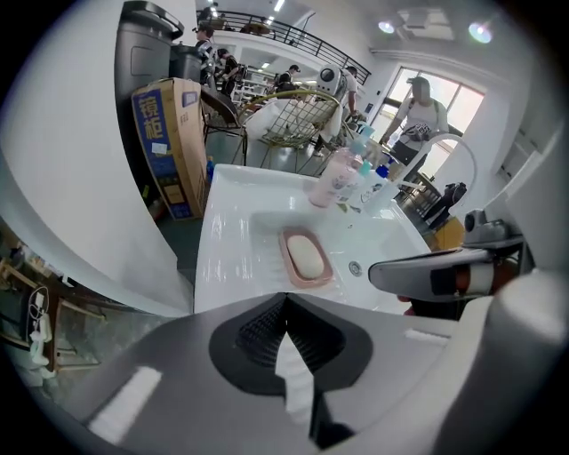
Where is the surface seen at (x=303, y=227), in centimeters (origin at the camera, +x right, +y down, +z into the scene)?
(4.4, -0.1, 30.9)

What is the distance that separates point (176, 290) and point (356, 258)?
2.567 feet

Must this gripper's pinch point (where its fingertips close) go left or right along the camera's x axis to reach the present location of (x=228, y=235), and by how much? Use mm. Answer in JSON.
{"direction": "left", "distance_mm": 88}

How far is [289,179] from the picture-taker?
1.007 feet

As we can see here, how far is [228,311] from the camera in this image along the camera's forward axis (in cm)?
6.9

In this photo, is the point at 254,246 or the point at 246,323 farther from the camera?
the point at 254,246

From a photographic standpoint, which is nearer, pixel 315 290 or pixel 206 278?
pixel 206 278

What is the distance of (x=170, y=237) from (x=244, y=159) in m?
0.92

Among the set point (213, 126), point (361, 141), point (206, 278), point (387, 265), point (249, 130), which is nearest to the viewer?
point (387, 265)

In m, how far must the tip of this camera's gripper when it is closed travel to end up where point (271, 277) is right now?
0.11

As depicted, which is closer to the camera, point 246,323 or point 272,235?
point 246,323

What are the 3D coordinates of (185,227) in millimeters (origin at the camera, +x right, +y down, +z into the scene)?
(-561, -1, 662)

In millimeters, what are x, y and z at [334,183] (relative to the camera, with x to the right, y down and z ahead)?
(102, -91, 255)

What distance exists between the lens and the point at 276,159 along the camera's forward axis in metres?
1.51

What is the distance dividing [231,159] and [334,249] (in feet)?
4.69

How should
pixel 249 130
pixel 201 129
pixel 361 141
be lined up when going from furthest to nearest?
pixel 201 129 > pixel 249 130 > pixel 361 141

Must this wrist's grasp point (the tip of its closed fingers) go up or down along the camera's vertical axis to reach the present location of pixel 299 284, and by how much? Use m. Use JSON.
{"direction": "down", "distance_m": 0.042}

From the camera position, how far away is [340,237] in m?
0.39

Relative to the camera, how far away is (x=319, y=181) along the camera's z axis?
0.899 feet

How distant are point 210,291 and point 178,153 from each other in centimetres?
58.0

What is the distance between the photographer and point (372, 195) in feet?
1.08

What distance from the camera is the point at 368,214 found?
0.38 m

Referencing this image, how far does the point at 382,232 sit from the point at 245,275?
0.53 m

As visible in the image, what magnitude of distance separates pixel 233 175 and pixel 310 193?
0.584 feet

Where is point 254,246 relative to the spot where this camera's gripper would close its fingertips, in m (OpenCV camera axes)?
(-0.063, -0.019, 0.136)

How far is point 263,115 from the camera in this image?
0.50 m

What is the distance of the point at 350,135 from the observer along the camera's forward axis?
31.70 inches
